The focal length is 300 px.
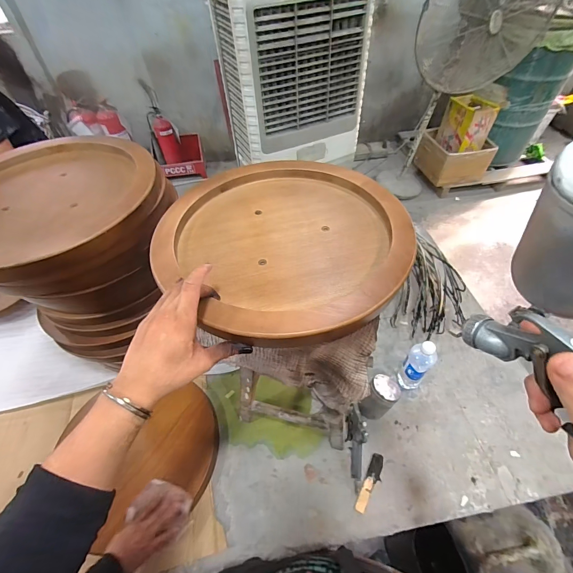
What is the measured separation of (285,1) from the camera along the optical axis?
1356 millimetres

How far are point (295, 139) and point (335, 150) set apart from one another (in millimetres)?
325

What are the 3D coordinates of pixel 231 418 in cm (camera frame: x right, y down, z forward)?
(-16.0, 38.1, 87.0)

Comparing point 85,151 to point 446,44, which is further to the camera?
point 446,44

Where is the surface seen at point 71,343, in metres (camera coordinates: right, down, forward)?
(-0.601, 0.159, 0.840)

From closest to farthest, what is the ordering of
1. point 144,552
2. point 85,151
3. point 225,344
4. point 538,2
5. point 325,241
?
point 225,344 → point 325,241 → point 144,552 → point 85,151 → point 538,2

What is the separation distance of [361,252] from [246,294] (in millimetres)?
194

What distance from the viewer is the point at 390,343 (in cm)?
103.1

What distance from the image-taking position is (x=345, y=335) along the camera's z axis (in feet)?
1.326

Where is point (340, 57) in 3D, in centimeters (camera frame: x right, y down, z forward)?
(29.2, -124.7, 163.7)

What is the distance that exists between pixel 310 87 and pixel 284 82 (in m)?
0.168

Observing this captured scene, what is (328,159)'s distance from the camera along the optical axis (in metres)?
2.031

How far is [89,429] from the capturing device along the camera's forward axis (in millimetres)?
292

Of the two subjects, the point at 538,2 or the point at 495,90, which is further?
the point at 495,90

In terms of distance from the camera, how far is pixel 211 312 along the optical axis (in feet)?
1.272

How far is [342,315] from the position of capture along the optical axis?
384mm

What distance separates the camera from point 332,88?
1.725m

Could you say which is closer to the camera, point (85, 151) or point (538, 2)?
point (85, 151)

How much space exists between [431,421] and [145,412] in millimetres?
824

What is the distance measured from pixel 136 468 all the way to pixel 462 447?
0.860 m

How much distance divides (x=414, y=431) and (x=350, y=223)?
65.3 centimetres

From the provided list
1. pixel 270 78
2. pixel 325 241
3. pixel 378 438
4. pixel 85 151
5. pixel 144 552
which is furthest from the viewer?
pixel 270 78

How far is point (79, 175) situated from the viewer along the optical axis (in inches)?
25.92
